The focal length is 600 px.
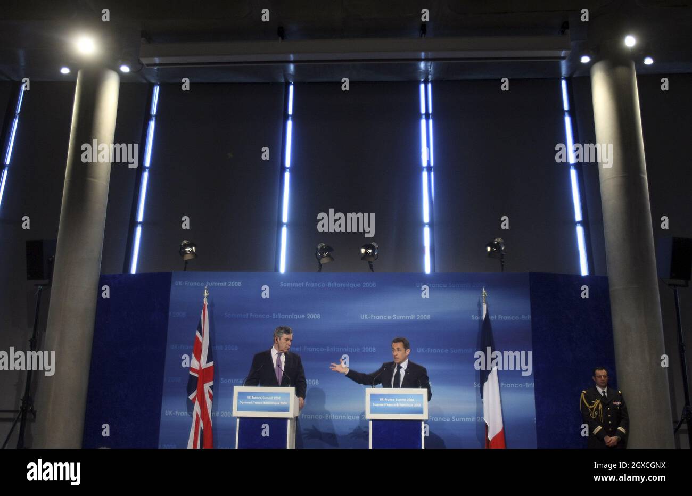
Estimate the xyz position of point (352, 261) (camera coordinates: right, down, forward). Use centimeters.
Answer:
(9, 17, 788)

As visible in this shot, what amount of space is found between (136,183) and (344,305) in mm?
3568

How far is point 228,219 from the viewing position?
26.6 feet

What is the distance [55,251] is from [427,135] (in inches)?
198

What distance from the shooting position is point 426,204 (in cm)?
803

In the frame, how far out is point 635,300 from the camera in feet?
21.6

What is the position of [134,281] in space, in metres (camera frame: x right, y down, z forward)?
(-2.48, 0.39, 7.05)

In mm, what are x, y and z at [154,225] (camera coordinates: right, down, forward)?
(-2593, -306, 8141)

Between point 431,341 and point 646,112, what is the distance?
4531 mm

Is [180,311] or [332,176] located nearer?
[180,311]

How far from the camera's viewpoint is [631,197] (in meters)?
6.89

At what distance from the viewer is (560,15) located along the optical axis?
704cm

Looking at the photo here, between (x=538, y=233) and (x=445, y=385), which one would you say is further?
(x=538, y=233)

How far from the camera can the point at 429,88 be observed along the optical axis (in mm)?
8539

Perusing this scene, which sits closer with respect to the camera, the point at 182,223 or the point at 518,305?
the point at 518,305

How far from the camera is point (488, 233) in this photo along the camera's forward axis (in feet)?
25.9

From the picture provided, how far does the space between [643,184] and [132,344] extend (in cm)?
614

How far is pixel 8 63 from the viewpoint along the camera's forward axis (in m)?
8.20

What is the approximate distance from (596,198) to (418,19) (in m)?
3.27

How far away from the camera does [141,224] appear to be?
8.16m

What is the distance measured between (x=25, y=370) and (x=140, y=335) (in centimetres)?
189
